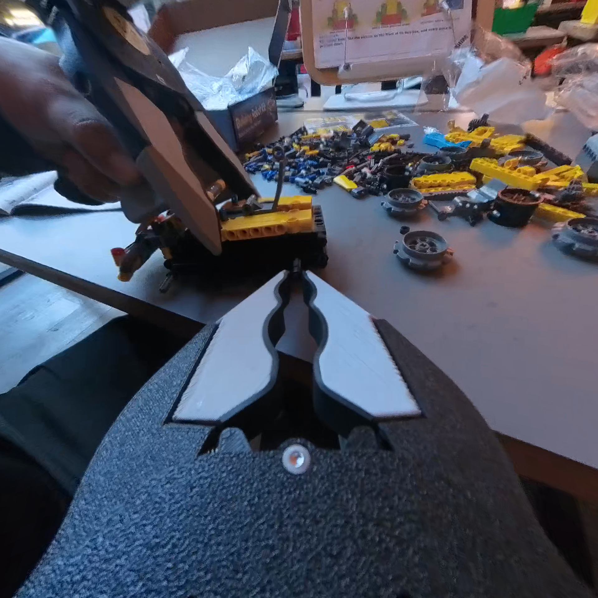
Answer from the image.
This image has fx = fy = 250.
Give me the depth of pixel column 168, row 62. Pixel column 168, row 62 sits about 18.2 cm away.
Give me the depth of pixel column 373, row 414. Pixel column 373, row 414 sits about 6.4 cm away.
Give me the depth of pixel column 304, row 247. Pixel column 304, row 247 sits about 17.6 cm away.
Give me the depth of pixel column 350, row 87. Pixel column 350, row 87 sits about 60.0 cm away.
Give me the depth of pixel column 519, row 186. Pixel column 519, row 186 sits about 23.5 cm away.
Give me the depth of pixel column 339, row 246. Pixel column 339, row 246 sits about 20.7 cm away.
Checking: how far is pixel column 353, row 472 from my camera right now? Roughly 5.0 cm.
